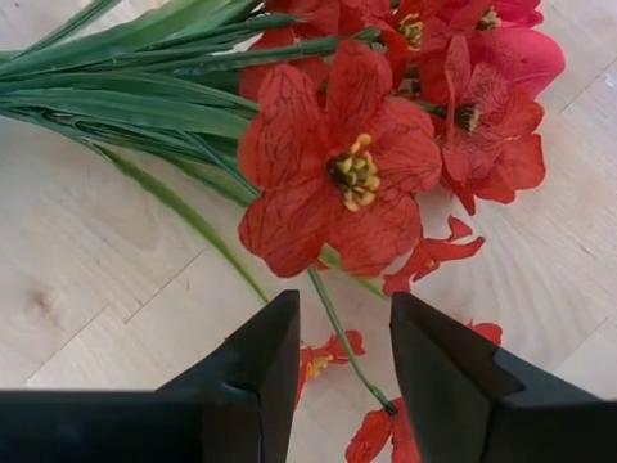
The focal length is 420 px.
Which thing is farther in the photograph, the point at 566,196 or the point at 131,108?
the point at 566,196

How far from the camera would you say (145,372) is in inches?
6.48

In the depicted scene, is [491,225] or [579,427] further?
[491,225]

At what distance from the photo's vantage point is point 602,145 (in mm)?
168

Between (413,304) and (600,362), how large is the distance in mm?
110

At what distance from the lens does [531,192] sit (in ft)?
0.548

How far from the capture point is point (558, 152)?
0.168m

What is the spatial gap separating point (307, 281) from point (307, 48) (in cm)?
8.6

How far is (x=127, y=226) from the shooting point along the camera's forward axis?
0.174 metres

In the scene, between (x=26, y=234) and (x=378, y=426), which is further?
(x=26, y=234)

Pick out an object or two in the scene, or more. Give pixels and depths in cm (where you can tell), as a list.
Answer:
- thin green stem (345, 341): 16.1 cm
- large red blossom (338, 174)

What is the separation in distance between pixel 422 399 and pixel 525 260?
104mm

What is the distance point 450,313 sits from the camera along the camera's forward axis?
0.530 ft

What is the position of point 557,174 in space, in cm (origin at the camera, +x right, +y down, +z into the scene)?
(10.0, -2.3, 16.7)

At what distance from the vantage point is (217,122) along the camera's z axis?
0.132m

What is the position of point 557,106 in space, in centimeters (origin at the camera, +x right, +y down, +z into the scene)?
(10.3, -5.2, 17.1)

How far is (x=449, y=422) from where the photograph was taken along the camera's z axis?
7.2 centimetres

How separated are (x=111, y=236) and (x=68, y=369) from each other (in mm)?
56
